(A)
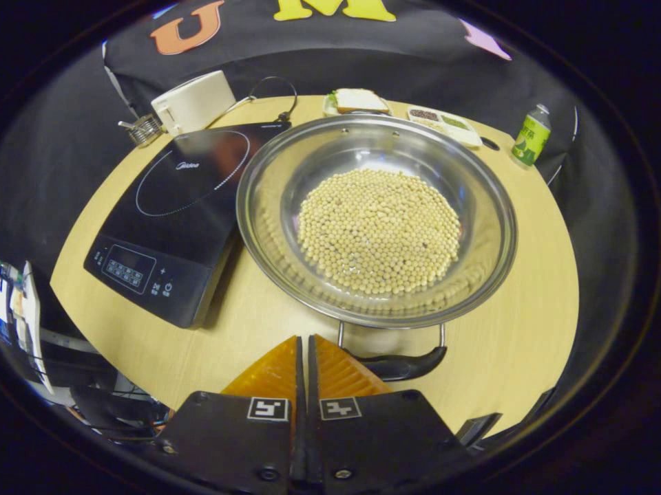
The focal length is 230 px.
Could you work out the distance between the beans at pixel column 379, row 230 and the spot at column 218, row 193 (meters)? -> around 0.189 m
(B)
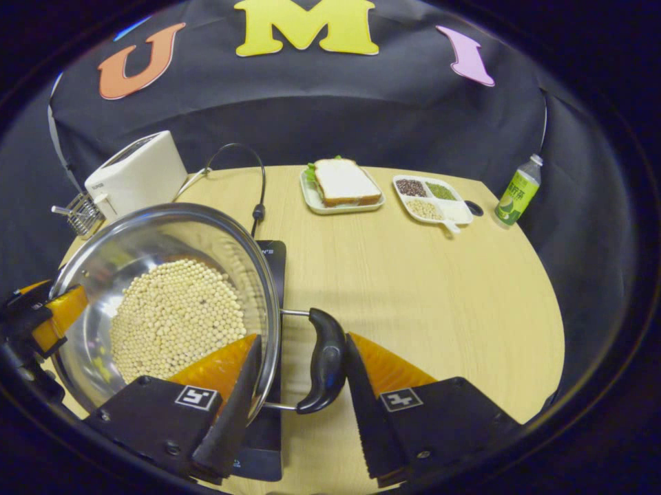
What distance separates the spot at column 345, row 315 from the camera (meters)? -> around 0.267 m
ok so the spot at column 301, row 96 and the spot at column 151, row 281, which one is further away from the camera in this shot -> the spot at column 301, row 96
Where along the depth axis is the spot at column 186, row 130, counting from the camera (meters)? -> around 0.421 m
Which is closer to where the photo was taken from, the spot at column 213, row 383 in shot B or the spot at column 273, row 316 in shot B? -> the spot at column 213, row 383 in shot B
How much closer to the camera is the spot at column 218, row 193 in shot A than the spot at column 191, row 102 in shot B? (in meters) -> 0.135 m
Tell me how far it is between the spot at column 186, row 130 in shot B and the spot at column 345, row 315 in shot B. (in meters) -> around 0.622 m
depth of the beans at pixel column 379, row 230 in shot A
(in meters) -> around 0.239 m
